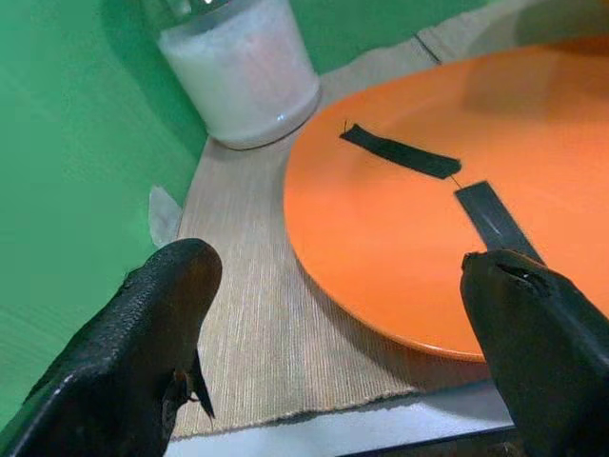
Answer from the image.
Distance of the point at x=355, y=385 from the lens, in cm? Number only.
17.3
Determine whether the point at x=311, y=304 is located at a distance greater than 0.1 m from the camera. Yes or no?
Yes.
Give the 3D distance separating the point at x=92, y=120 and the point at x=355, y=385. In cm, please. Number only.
22.4
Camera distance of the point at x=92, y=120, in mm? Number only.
249
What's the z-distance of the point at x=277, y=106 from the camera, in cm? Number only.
31.9
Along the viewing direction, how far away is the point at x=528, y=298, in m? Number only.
0.073
